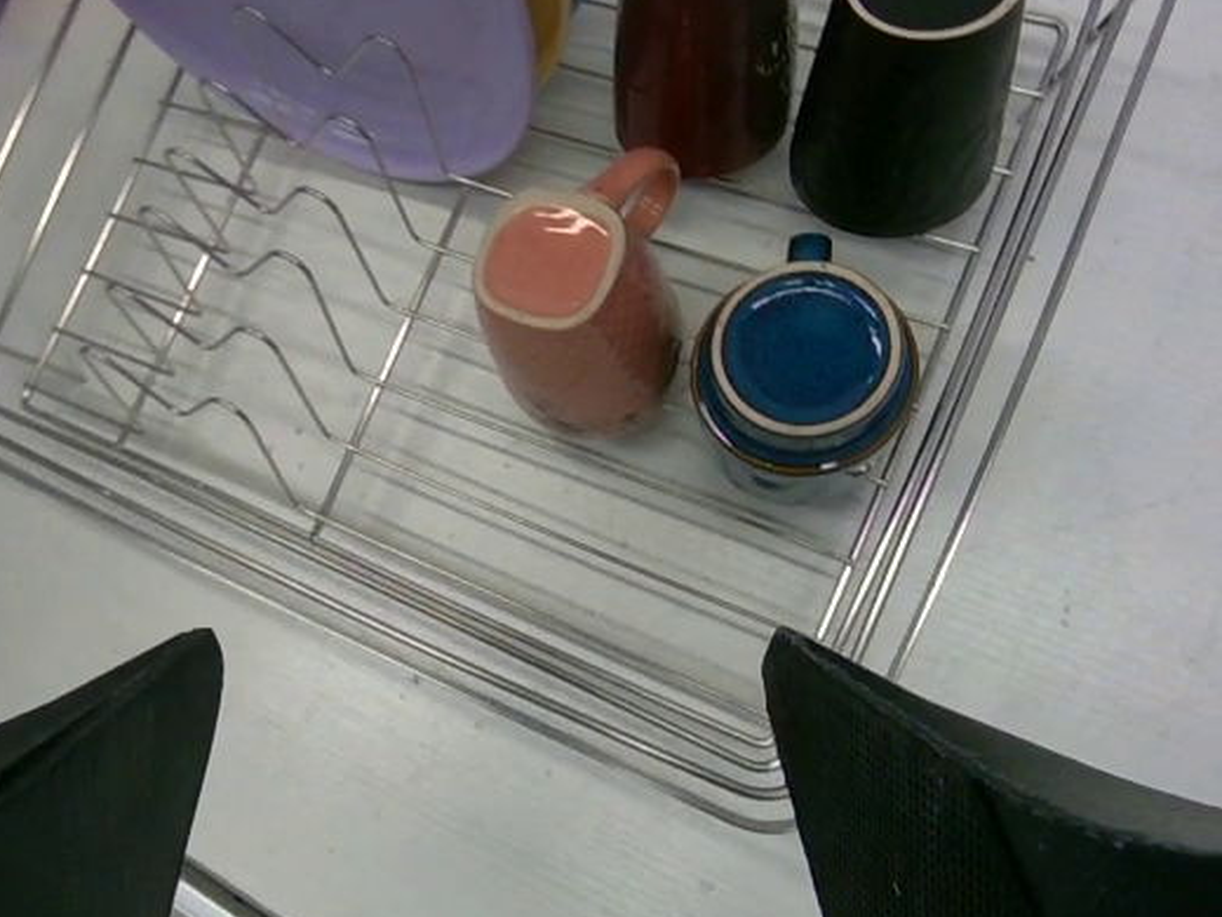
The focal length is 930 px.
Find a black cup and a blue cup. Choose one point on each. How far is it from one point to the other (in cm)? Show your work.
Black cup: pixel (910, 62), depth: about 26.1 cm
Blue cup: pixel (804, 367), depth: about 25.3 cm
Offset across the image: about 9.5 cm
Depth offset = 26.1 - 25.3 = 0.8 cm
Distance = sqrt(offset across the image^2 + depth offset^2) = sqrt(9.5^2 + 0.8^2) = 9.5 cm
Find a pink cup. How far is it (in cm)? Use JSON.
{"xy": [574, 309], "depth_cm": 26.4}
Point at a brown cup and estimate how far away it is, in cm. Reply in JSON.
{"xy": [706, 38], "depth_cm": 29.3}
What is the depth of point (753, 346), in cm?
25.7
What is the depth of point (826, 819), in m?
0.119
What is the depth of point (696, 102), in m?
0.314
